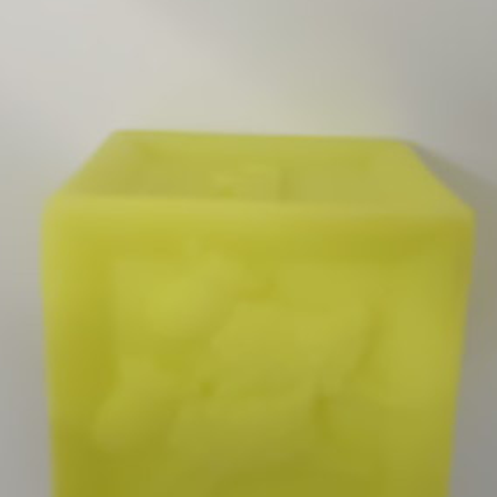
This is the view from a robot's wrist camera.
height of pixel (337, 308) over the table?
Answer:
about 47 mm
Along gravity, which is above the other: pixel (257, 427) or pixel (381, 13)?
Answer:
pixel (257, 427)
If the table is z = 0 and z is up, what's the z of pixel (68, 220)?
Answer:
about 49 mm
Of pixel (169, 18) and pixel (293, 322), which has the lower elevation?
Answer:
pixel (169, 18)
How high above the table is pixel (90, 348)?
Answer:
about 48 mm
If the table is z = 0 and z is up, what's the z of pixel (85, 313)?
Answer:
about 48 mm
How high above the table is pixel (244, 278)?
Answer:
about 48 mm
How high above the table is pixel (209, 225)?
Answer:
about 48 mm
